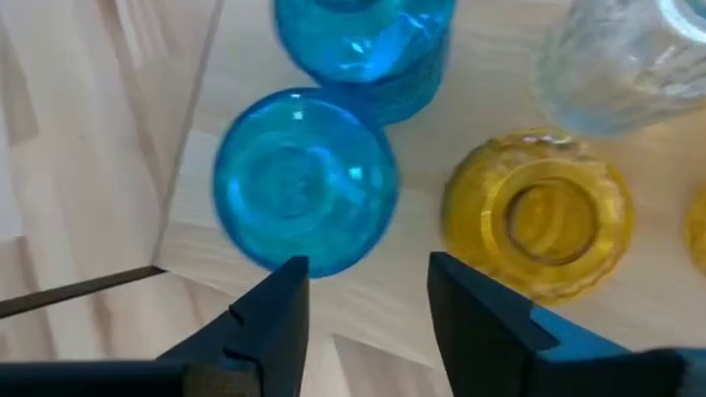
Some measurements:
Would you say the yellow vase at (536, 199) is left or right of the gripper? right
Tell me the up/down offset of the yellow vase at (536, 199) relative to the end effector's line of sight in the wrist image. (Unit: centimeters) up by 1.2 centimetres
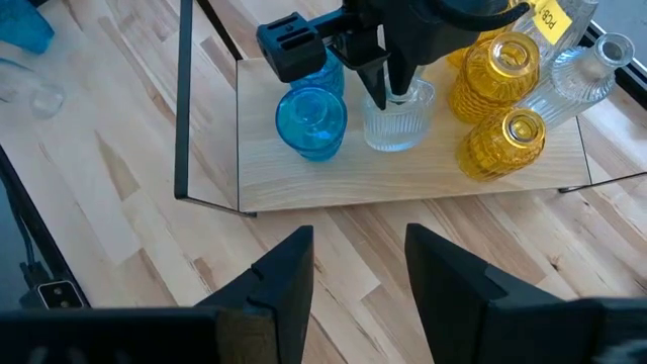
Would you say the yellow vase at (501, 146) is left or right of the gripper? right
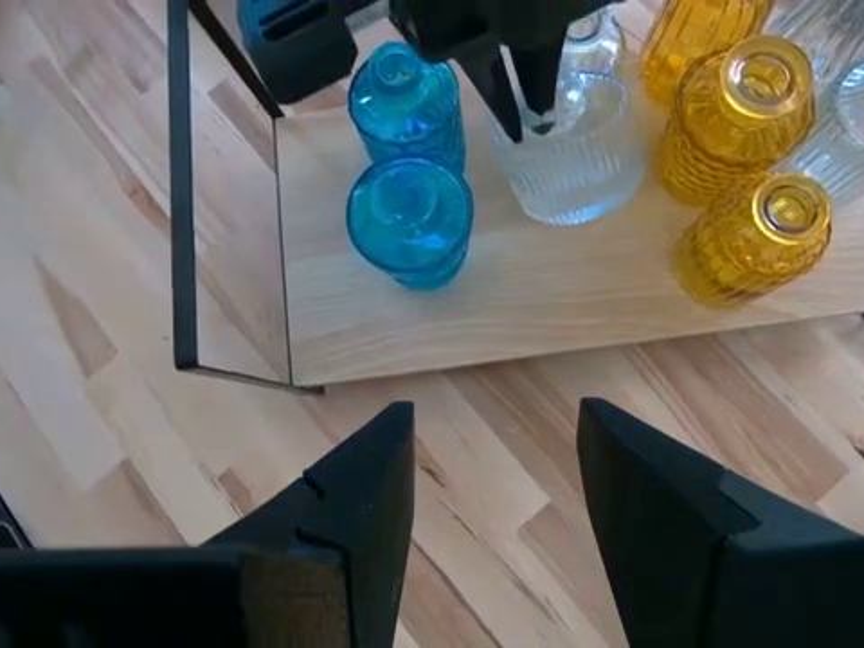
Would you say the amber vase at (702, 26) is left or right of the gripper? right
